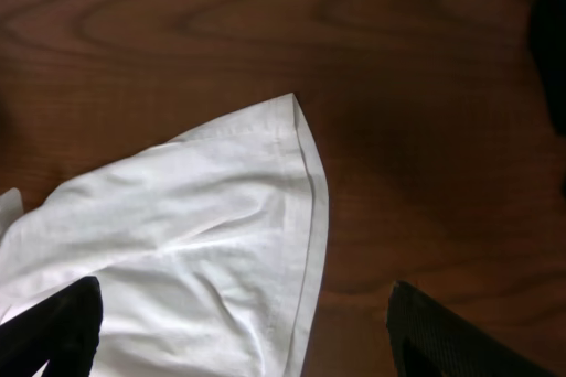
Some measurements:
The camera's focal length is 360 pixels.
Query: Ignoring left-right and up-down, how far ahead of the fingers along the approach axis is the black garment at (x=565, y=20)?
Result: Moving straight along its axis, the tool tip reaches the level of the black garment at (x=565, y=20) after 229 mm.
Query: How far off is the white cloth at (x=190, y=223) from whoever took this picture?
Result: The white cloth sits 298 mm from the camera.
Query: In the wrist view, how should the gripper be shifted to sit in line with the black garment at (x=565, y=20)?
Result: In the plane normal to the approach direction, the tool must move to align with the black garment at (x=565, y=20) by 245 mm to the right and 67 mm up.
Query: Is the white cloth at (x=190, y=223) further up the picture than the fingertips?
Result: Yes.
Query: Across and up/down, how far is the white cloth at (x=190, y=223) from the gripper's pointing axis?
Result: The alignment correction needed for the white cloth at (x=190, y=223) in the gripper's own frame is 47 mm to the left and 88 mm down.
